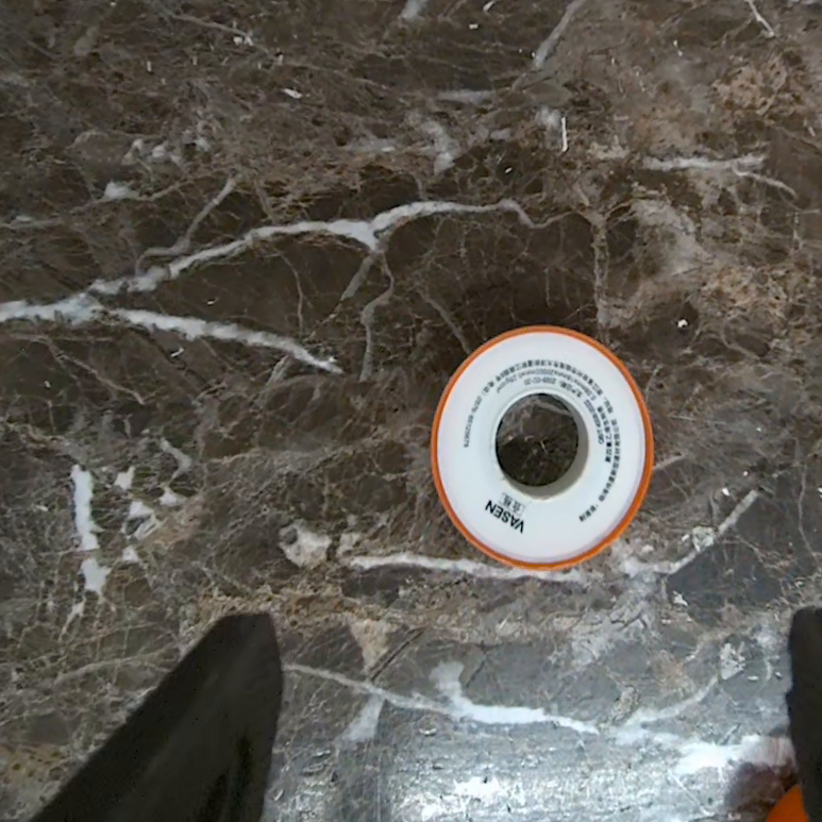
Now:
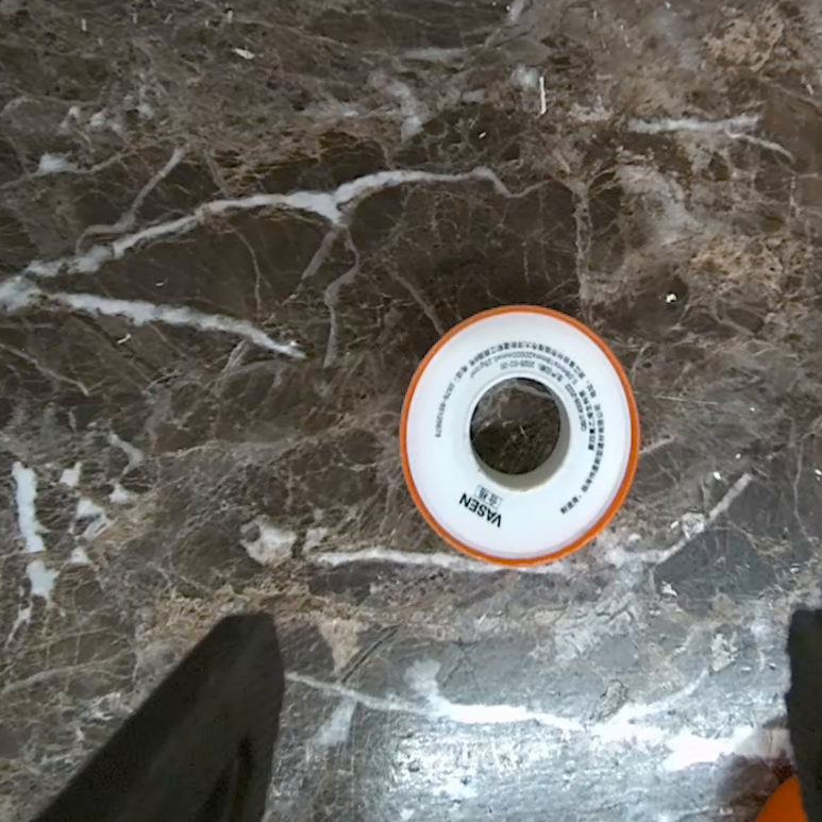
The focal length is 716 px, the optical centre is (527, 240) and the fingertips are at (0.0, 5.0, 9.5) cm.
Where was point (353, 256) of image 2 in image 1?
[388, 280]
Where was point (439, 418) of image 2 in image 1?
[467, 429]
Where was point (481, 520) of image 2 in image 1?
[505, 526]
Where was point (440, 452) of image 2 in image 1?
[468, 461]
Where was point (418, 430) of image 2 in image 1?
[447, 440]
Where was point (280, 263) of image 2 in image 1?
[321, 284]
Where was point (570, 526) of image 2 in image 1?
[588, 533]
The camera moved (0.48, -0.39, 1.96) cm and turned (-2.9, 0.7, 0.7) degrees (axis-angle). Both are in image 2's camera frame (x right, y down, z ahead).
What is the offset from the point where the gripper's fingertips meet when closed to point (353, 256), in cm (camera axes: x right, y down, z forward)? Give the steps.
Match in image 1: (388, 280)
Lens distortion: small
Without the rotation = (388, 280) rotated by (2.9, -0.7, -0.7) degrees = (379, 246)
Parallax in x = 379 − 353 = 26 px
Pixels from centre = 379 − 527 = -148 px
Depth = (focal length × move right − pixels from centre × move ahead) / parallax = (716 × 0.48 − (-148) × 1.96) / 26 = (343.68 − (-290.08)) / 26 = 633.76 / 26 = 24.4 cm
Right of the camera = (x − centre x) × depth / focal length = (353 − 527) × 24.4 / 716 = -5.9 cm
Down from the camera = (y − centre y) × depth / focal length = (256 − 240) × 24.4 / 716 = 0.5 cm
Offset = (right, down, depth) − fingertips = (-5.9, 0.5, 24.4) − (0.0, 5.0, 9.5) = (-5.9, -4.5, 14.9) cm
Would the fingertips close on that exact spot? no
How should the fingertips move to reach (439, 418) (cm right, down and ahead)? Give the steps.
Match in image 1: (467, 429)
Lens distortion: small
Without the rotation = (467, 429) rotated by (2.9, -0.7, -0.7) degrees = (461, 392)
Parallax in y = 392 − 418 = -26 px
Pixels from centre = 392 − 240 = 152 px
Depth = (focal length × move down − pixels from centre × move ahead) / parallax = (716 × (-0.39) − 152 × 1.96) / (-26) = (-279.24 − 297.92) / (-26) = -577.16 / (-26) = 22.2 cm
Right of the camera ≈ -2.7 cm
Down from the camera ≈ 5.2 cm
Offset = (right, down, depth) − fingertips = (-2.7, 5.2, 22.2) − (0.0, 5.0, 9.5) = (-2.7, 0.2, 12.7) cm
Would the fingertips close on that exact spot? no
